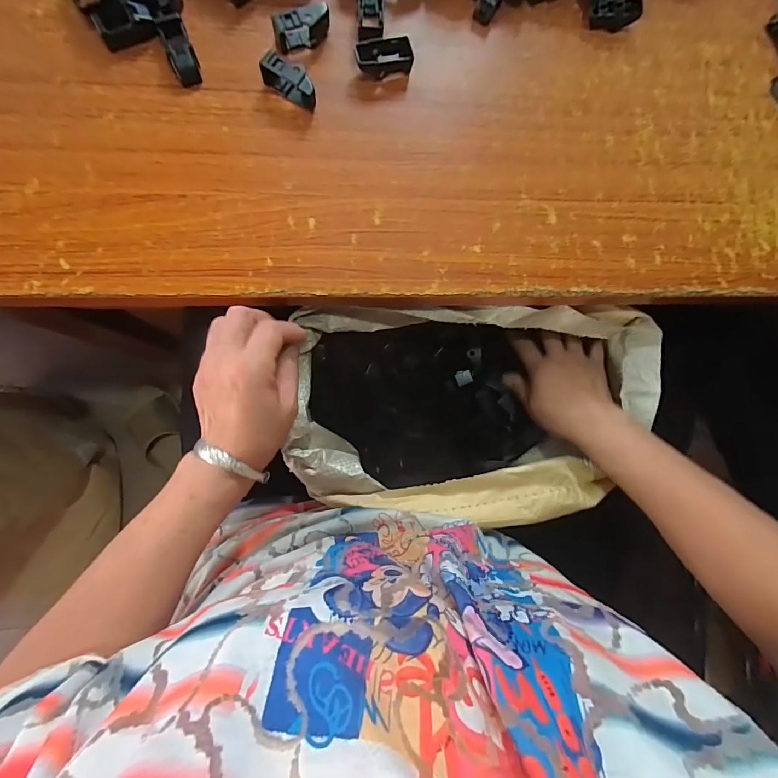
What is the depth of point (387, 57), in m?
0.354
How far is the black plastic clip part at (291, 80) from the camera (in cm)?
35.6
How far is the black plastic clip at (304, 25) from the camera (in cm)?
36.4
